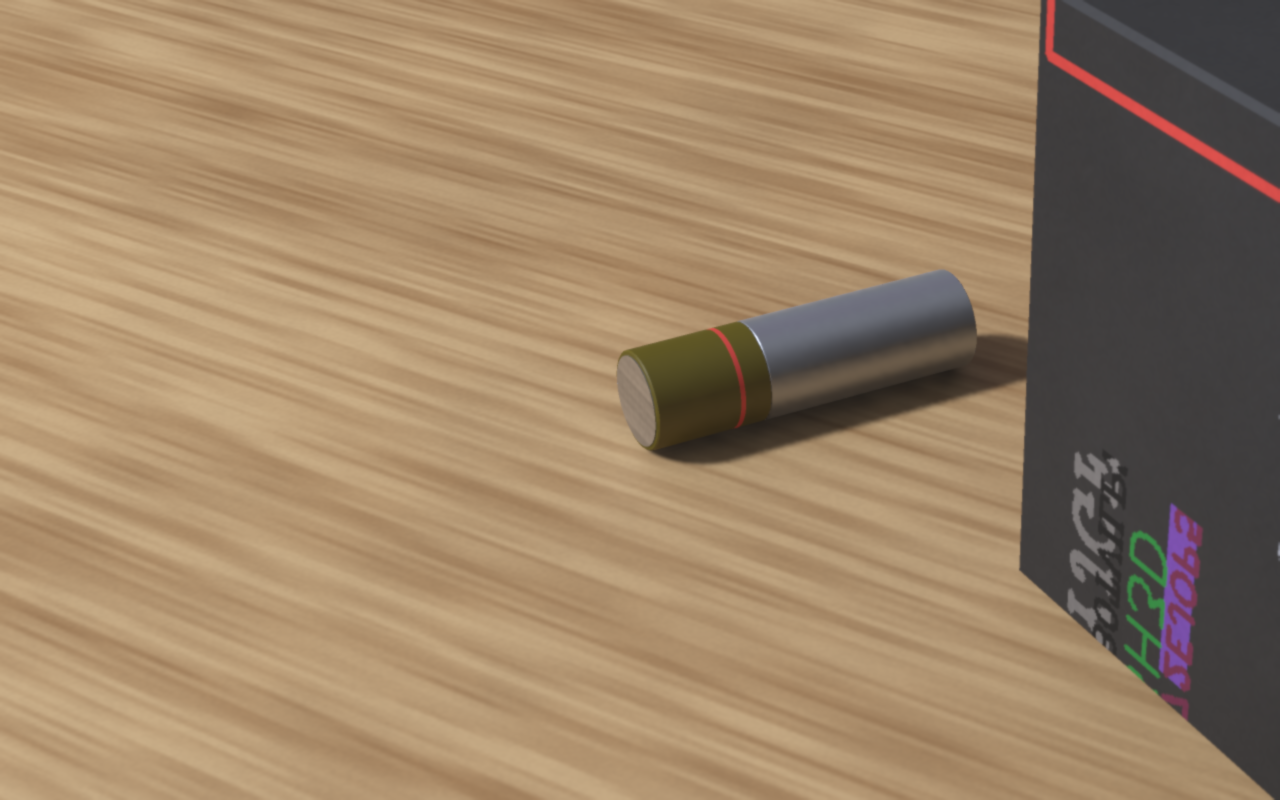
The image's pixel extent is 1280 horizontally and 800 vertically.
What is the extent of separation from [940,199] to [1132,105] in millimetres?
144

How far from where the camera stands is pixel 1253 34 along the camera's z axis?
0.924 feet

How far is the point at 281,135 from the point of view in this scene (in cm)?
46.2

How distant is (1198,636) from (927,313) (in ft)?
0.275

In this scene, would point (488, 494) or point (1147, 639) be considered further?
point (488, 494)

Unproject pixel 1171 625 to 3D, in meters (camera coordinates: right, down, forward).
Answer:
(0.061, 0.026, 0.307)

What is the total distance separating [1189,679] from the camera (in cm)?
30.6

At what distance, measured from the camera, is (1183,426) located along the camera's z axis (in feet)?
0.964

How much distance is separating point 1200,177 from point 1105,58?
1.9 cm

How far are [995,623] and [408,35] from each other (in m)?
0.213

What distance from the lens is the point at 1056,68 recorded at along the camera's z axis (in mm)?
299

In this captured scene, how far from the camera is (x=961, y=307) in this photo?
1.228 ft

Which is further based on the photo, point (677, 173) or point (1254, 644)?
point (677, 173)

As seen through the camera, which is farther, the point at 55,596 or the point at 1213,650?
the point at 55,596

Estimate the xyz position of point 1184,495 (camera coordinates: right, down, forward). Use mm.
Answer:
(61, 11, 297)

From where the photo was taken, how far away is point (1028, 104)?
1.510 ft

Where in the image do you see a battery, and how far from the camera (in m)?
(795, 358), 0.365 m

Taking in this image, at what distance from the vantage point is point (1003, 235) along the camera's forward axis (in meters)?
0.418
